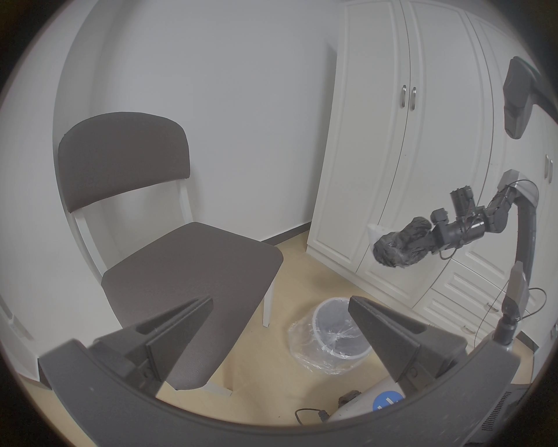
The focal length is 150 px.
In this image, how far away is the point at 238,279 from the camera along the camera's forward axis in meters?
0.31

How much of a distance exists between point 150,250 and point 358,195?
899mm

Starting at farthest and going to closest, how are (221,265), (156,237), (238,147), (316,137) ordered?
(316,137), (238,147), (156,237), (221,265)

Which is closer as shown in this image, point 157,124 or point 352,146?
point 157,124

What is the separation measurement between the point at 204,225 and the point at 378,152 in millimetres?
814

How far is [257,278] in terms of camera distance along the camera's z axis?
0.32 metres

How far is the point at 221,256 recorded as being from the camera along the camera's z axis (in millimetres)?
364

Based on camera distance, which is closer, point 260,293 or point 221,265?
point 260,293

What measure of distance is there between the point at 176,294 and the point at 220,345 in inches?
5.30

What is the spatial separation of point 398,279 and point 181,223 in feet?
3.71

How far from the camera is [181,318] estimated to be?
2.37 inches

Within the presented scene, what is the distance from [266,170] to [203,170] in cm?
35.7

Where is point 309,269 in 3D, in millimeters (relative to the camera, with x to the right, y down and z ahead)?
(211, 310, 975)

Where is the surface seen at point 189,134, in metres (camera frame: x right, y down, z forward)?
(-0.357, -0.359, 0.492)

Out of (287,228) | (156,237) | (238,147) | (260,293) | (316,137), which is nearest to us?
(260,293)

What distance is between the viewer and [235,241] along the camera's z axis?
0.43 metres

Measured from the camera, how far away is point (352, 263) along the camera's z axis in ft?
2.76

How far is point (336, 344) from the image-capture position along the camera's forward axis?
439mm

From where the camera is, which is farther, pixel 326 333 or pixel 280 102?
pixel 280 102

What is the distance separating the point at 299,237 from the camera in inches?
51.96

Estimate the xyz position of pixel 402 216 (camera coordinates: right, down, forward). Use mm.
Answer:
(582, -33, 579)

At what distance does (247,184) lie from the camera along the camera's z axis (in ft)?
2.58

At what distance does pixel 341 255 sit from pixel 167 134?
102.3cm
